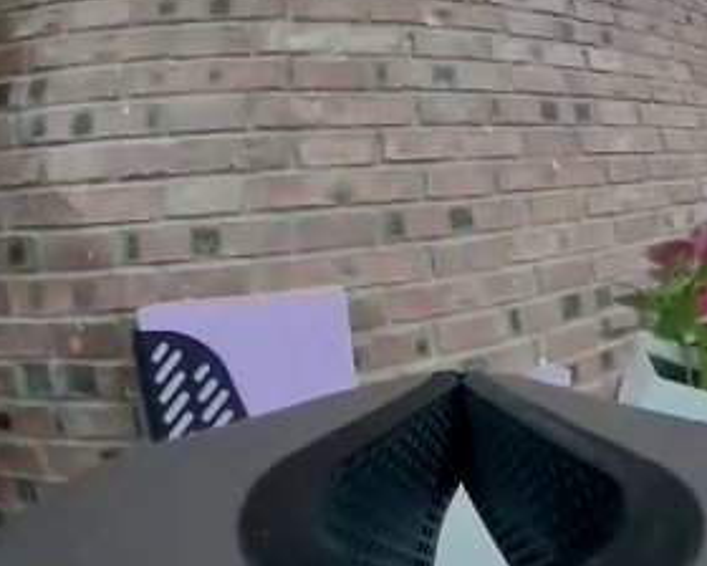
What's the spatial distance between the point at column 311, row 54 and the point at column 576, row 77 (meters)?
Around 0.497 meters
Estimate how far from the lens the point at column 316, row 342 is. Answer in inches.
Around 18.8 inches
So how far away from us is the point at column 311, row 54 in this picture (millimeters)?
Around 522 millimeters
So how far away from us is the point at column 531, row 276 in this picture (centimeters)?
Around 58.4 centimeters
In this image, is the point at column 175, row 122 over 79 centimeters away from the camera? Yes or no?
No
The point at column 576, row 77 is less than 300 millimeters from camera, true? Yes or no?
No
